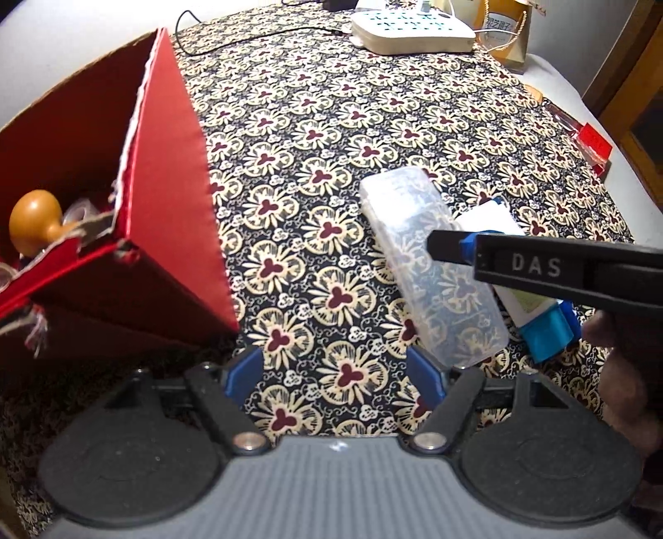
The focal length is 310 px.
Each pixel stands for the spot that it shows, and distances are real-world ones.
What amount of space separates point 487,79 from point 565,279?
372mm

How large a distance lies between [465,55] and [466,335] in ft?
1.30

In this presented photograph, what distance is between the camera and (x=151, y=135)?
0.10m

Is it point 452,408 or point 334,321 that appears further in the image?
point 334,321

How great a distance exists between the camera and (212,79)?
293mm

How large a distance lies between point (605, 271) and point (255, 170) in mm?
245

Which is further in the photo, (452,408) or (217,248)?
(217,248)

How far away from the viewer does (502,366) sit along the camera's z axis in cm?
18.6

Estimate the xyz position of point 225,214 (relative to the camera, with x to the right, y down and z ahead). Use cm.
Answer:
(-9.0, -4.8, 22.4)

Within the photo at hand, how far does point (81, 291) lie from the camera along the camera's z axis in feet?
0.26

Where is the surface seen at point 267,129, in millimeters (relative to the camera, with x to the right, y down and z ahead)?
(-69, -136, 259)

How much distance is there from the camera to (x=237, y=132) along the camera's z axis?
0.846 feet

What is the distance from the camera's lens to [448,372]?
0.331 feet

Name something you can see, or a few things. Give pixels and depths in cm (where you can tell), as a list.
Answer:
- wooden gourd (35, 219)
- red cardboard box (136, 223): 8.0 cm

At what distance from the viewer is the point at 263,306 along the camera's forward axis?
0.20 meters

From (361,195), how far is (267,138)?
115 mm

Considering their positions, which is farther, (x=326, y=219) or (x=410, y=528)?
(x=326, y=219)

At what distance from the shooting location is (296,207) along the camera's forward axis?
0.23 meters
